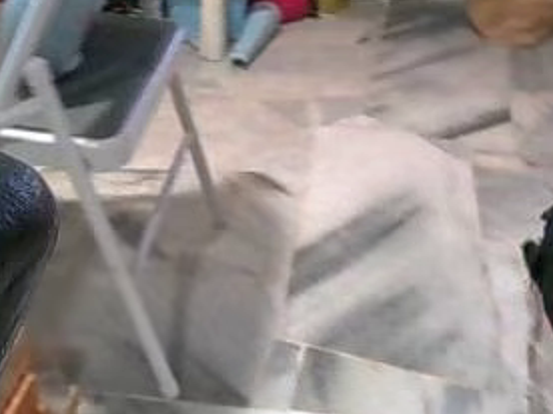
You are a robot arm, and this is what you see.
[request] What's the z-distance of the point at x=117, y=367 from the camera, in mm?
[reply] 1143 millimetres
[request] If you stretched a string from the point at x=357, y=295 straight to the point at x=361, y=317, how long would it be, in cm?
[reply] 5.0 centimetres
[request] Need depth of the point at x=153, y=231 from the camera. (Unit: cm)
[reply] 110.1 centimetres
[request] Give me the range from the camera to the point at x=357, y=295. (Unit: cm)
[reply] 127.1 centimetres
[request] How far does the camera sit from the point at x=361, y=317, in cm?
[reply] 123.0 centimetres
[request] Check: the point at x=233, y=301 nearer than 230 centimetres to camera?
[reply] yes
